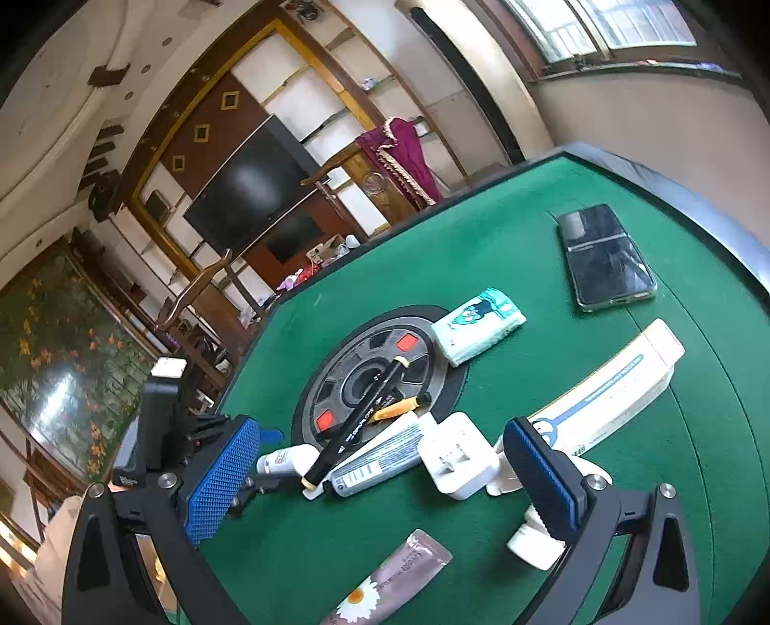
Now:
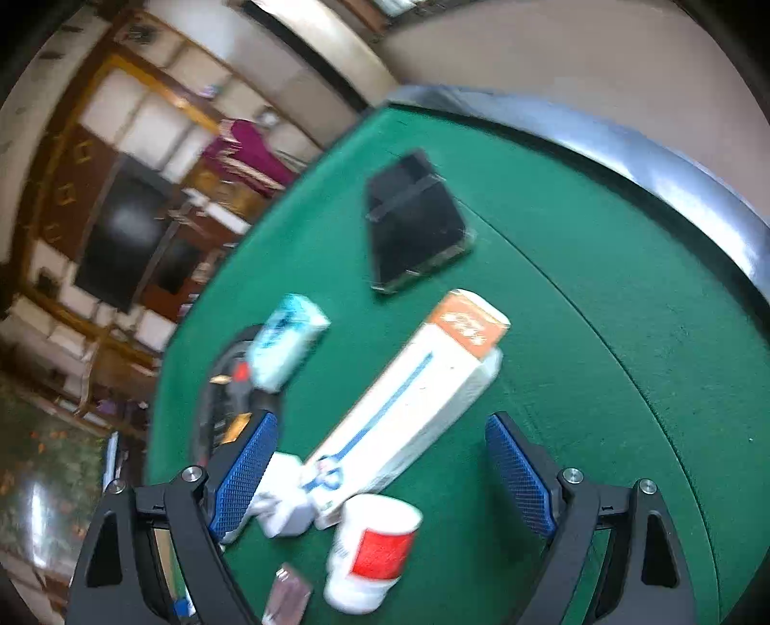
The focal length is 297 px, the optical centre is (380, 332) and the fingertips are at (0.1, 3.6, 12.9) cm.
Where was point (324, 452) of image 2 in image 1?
[542, 416]
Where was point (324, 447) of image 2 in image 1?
[543, 413]
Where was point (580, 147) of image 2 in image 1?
[731, 248]
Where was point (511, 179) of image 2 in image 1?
[681, 254]
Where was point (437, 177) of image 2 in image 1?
[624, 232]
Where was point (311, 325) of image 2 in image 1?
[514, 317]
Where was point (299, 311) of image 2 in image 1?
[506, 303]
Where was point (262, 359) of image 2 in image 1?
[456, 334]
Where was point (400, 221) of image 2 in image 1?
[597, 258]
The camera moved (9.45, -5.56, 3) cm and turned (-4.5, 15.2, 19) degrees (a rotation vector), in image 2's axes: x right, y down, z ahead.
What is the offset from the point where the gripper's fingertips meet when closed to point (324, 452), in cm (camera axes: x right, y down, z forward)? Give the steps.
In image 1: (542, 416)
Lens distortion: too large to triangulate
Estimated depth ≈ 15.5 cm
Right of the camera ≈ -3.2 cm
Down from the camera ≈ 6.8 cm
Offset = (right, down, depth) − fingertips = (-3.2, 6.8, 15.5) − (0.1, 3.6, 12.9) = (-3.3, 3.2, 2.6) cm
Would closing now pinch that exact spot? no
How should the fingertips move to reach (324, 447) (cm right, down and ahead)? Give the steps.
In image 1: (543, 413)
Lens distortion: too large to triangulate
Estimated depth ≈ 15.6 cm
Right of the camera ≈ -3.2 cm
Down from the camera ≈ 6.5 cm
Offset = (right, down, depth) − fingertips = (-3.2, 6.5, 15.6) − (0.1, 3.6, 12.9) = (-3.3, 2.9, 2.7) cm
Would closing now pinch that exact spot? no
